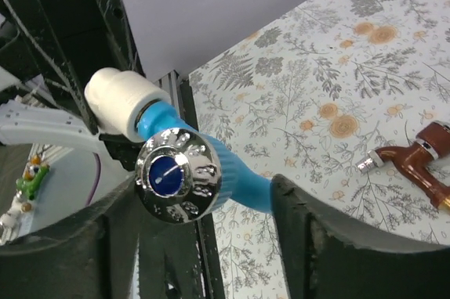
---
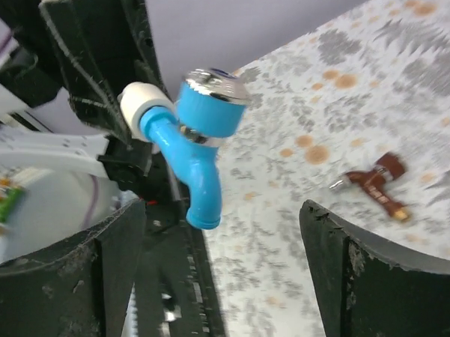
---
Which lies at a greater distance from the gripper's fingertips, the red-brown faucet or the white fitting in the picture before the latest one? The red-brown faucet.
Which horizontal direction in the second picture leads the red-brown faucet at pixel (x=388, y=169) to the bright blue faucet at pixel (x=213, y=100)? Left.
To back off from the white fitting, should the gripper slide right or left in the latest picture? Right.
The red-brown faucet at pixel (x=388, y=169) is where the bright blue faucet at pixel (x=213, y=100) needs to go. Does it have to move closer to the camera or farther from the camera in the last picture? Farther.
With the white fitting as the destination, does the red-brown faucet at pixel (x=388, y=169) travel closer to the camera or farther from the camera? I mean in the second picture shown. Closer.
